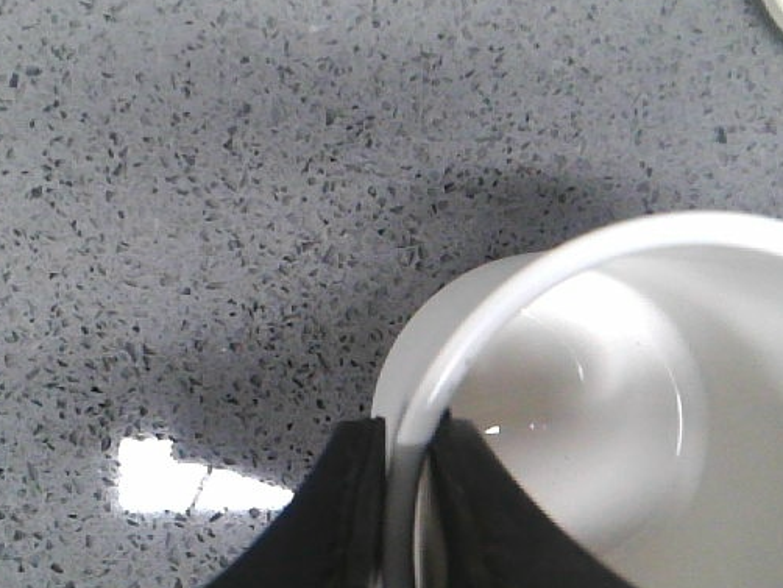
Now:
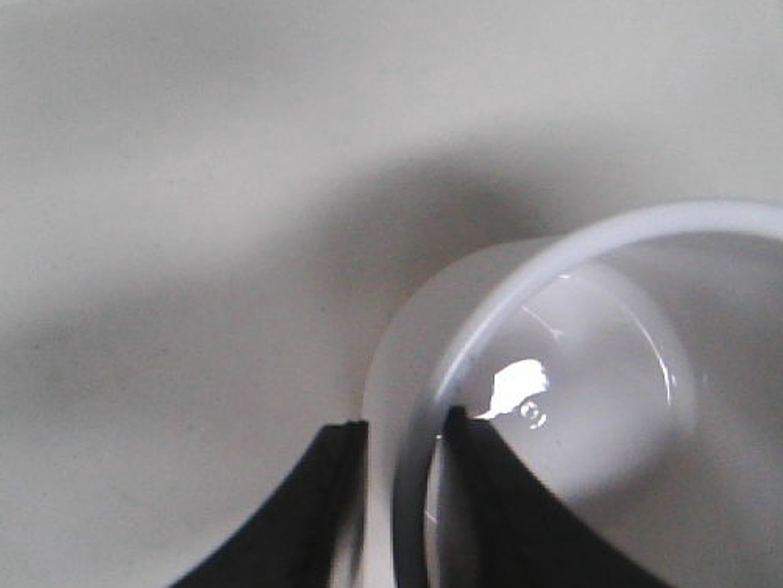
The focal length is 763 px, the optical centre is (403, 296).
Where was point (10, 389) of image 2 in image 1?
out of view
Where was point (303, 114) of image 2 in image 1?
out of view
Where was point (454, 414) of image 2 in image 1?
on the gripper
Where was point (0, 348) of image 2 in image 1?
out of view
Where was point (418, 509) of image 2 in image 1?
on the gripper
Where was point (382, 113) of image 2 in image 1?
out of view
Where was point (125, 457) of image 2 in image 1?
out of view
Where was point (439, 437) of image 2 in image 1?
on the gripper
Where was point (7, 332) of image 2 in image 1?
out of view
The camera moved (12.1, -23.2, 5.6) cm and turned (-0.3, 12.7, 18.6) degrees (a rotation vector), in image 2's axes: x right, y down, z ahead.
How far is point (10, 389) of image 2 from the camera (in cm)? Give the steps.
Same point in image 1: out of view, so can't triangulate
Estimated depth ≈ 17.0 cm
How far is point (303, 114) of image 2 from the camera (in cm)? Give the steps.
Same point in image 1: out of view, so can't triangulate
Estimated depth ≈ 19.2 cm
